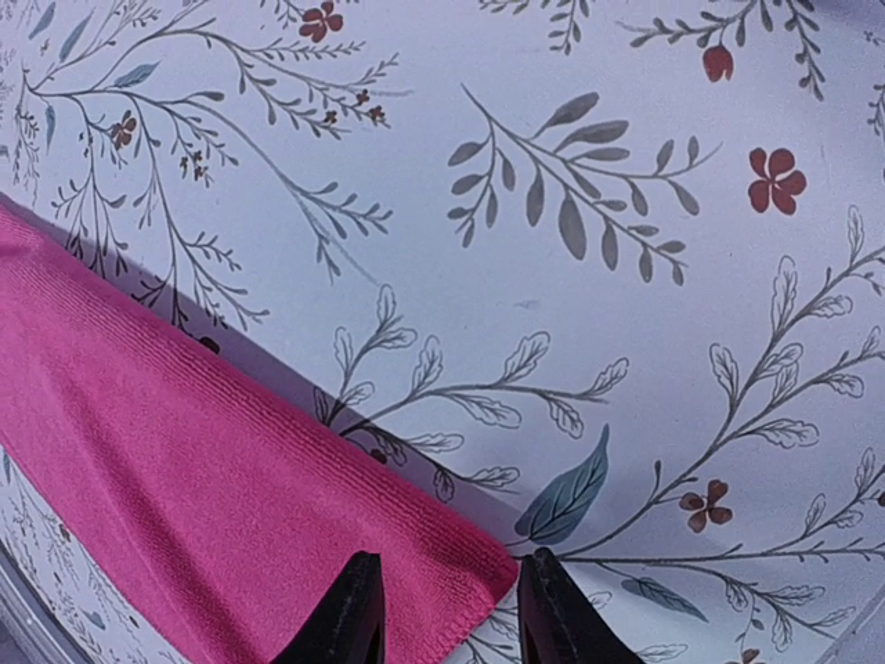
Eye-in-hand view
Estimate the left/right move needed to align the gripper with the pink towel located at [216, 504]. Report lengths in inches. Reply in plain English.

Seen from the wrist camera, the pink towel located at [216, 504] is offset from the fingertips by 2.9 inches to the left.

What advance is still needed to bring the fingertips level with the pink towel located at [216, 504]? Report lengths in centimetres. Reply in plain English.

The forward distance from the fingertips along the gripper's pointing direction to the pink towel located at [216, 504] is 3.3 centimetres.

